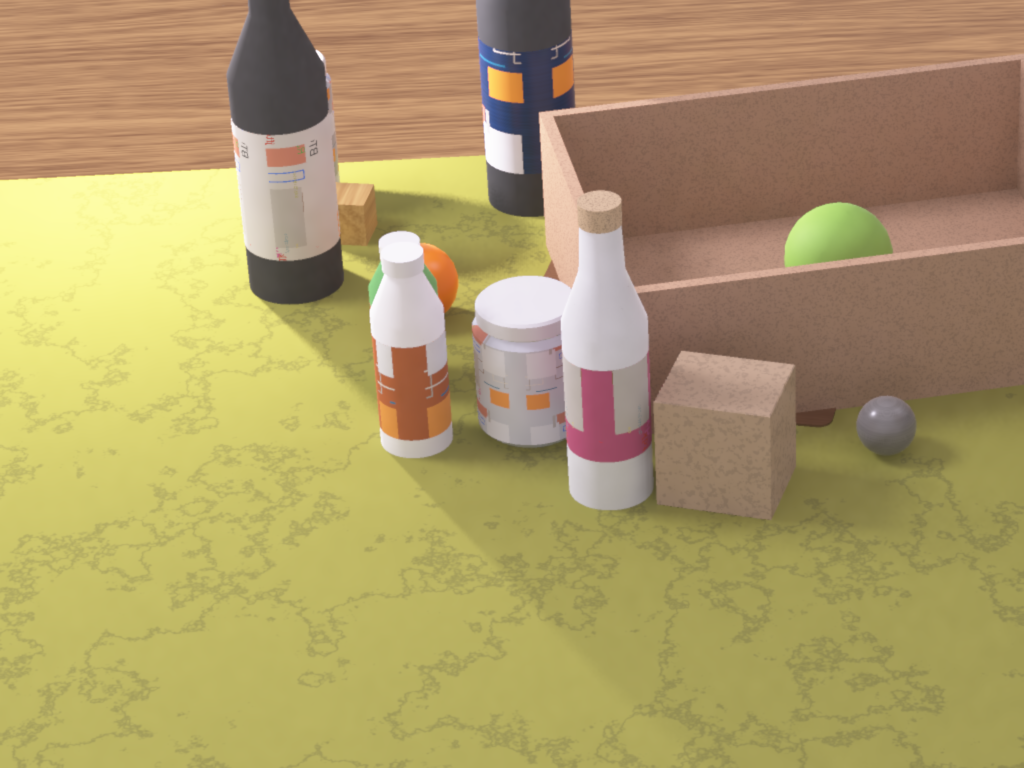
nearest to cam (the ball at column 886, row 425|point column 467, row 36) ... The ball at column 886, row 425
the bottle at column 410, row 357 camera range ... 2.27m
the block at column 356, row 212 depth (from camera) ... 2.57m
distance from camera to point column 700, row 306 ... 2.27m
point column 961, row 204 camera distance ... 2.59m
